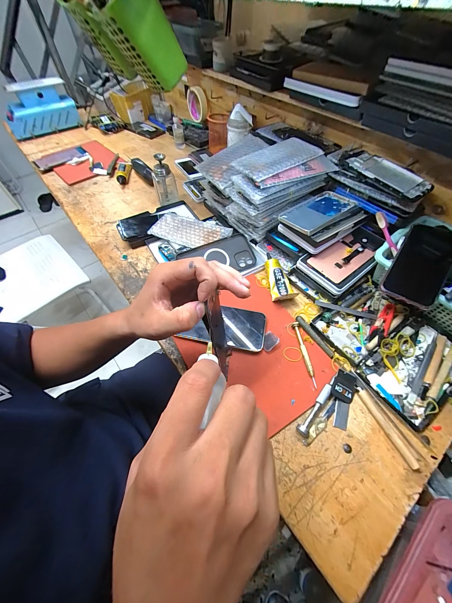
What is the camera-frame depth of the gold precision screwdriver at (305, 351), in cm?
38.3
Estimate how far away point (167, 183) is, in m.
0.566
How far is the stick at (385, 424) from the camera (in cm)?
32.6
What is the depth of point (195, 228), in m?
0.528
